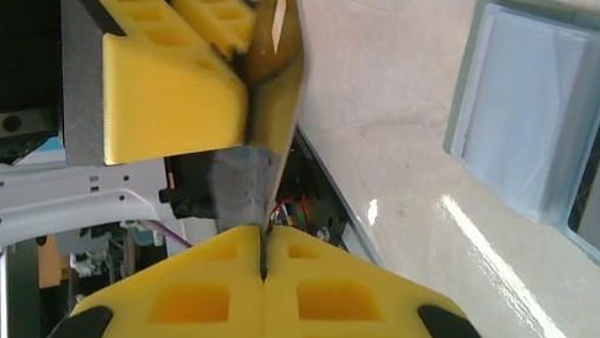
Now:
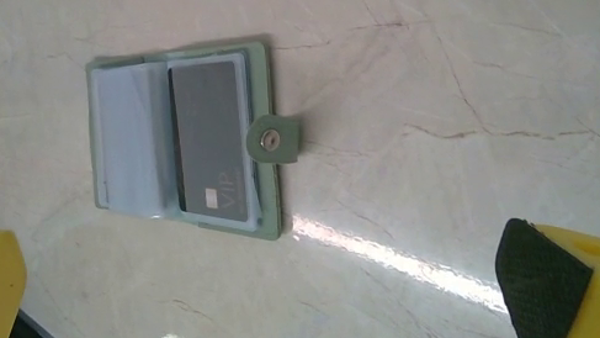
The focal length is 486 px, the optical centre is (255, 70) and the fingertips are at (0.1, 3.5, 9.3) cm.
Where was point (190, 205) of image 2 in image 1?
[586, 231]
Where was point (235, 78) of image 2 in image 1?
out of view
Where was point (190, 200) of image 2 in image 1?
[589, 227]
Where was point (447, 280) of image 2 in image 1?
out of view
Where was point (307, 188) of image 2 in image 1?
out of view
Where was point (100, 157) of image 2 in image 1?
[468, 104]
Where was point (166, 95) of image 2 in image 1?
out of view
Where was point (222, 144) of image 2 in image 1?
out of view
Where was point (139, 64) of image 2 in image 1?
[570, 27]
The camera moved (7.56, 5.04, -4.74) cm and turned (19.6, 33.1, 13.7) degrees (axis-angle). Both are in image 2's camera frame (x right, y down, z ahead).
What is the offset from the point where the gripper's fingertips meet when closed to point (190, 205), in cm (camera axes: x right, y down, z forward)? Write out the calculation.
In image 1: (586, 231)
Lens distortion: small
Without the rotation = (586, 231) rotated by (-19.6, -33.1, -13.7) degrees = (329, 337)
Disparity in x = 329 − 190 = 139 px
Pixels from centre = 329 − 255 = 74 px
Depth = (focal length × move right − pixels from centre × move ahead) ÷ disparity = (486 × 7.56 − 74 × (-4.74)) ÷ 139 = (3674.16 − (-350.76)) ÷ 139 = 4024.92 ÷ 139 = 29.0 cm
Right of the camera = (x − centre x) × depth ÷ focal length = (190 − 255) × 29.0 ÷ 486 = -3.9 cm
Down from the camera = (y − centre y) × depth ÷ focal length = (205 − 70) × 29.0 ÷ 486 = 8.1 cm
Offset = (right, down, depth) − fingertips = (-3.9, 8.1, 29.0) − (0.1, 3.5, 9.3) = (-4.0, 4.6, 19.7) cm
Is that point where the fingertips would close? no
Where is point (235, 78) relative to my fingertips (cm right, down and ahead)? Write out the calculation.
In image 1: out of view, so can't triangulate
Estimated depth ≈ 25.5 cm
Right of the camera = (x − centre x) × depth ÷ focal length = (235 − 255) × 25.5 ÷ 486 = -1.0 cm
Down from the camera = (y − centre y) × depth ÷ focal length = (78 − 70) × 25.5 ÷ 486 = 0.4 cm
Offset = (right, down, depth) − fingertips = (-1.0, 0.4, 25.5) − (0.1, 3.5, 9.3) = (-1.1, -3.1, 16.2) cm
Is that point where the fingertips would close? no
